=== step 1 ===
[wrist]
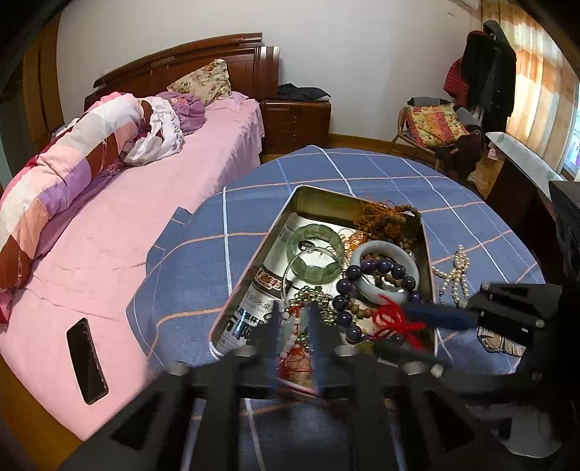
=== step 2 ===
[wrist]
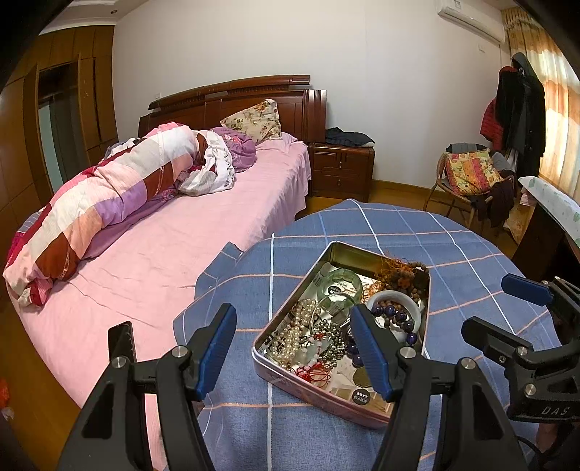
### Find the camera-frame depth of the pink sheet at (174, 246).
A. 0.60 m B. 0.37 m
A

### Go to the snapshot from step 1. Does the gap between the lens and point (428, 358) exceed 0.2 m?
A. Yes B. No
B

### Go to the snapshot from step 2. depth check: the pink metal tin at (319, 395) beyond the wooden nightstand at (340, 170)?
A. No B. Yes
A

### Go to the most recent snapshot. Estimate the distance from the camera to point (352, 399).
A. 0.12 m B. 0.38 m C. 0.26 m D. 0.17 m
D

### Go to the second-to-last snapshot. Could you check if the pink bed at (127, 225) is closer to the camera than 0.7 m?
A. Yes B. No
A

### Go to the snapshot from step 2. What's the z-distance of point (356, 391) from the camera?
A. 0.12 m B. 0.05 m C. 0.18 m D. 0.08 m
C

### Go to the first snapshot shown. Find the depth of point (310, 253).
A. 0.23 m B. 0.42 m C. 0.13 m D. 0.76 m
A

